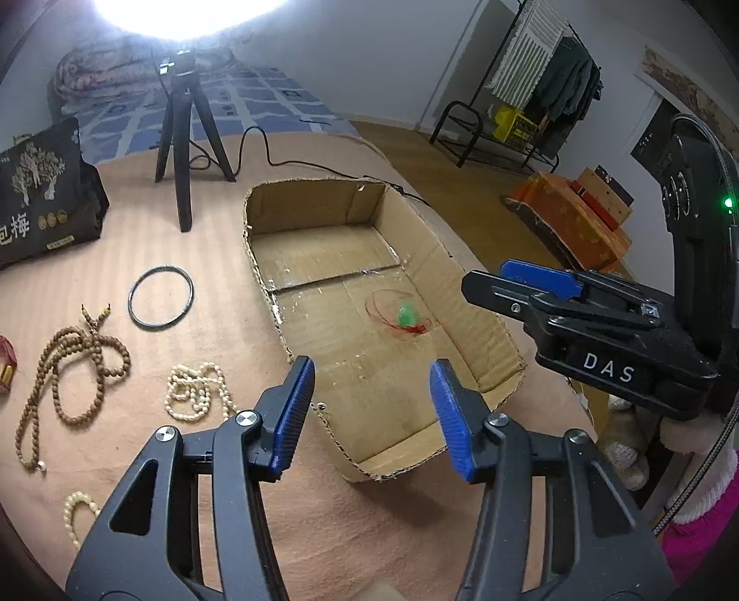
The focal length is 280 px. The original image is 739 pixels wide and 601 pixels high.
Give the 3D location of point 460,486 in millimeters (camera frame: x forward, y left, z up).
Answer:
(191, -76, -165)

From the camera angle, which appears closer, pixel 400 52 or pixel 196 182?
pixel 196 182

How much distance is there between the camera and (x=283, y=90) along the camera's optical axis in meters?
0.77

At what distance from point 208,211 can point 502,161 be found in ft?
8.52

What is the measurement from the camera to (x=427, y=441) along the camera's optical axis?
0.599ft

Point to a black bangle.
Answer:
(161, 298)

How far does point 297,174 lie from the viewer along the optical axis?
0.40 metres

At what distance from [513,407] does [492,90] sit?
1.89m

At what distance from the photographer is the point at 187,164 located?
24.2cm

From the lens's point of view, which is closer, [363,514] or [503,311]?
[503,311]

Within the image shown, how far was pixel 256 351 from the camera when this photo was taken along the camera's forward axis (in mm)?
213

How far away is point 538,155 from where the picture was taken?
7.315 ft

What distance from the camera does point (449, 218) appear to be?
115.5 cm

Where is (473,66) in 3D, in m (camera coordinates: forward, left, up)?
(1.537, -0.775, 1.686)

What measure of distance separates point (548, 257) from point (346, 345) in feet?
4.74

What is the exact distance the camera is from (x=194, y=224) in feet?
0.90

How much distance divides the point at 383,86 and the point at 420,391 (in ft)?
6.17

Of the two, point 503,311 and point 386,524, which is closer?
point 503,311
